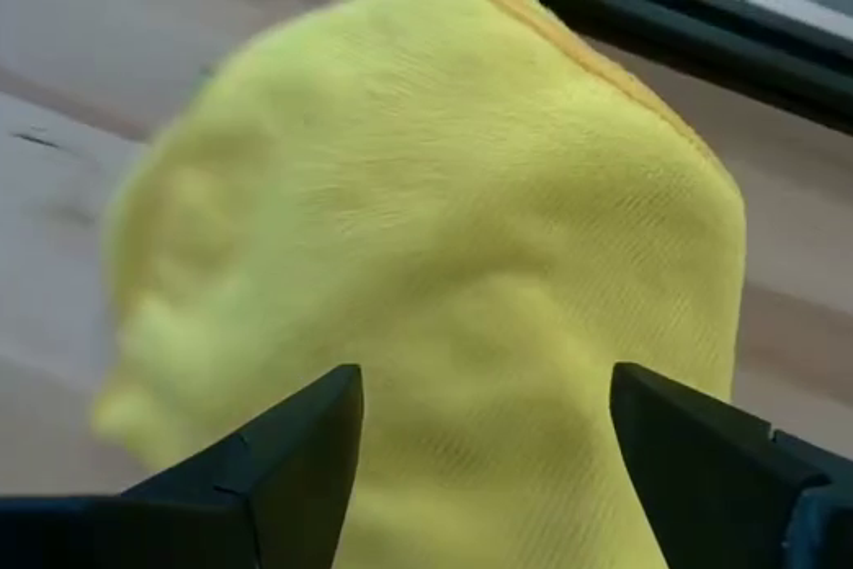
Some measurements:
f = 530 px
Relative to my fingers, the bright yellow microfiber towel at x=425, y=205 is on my left.
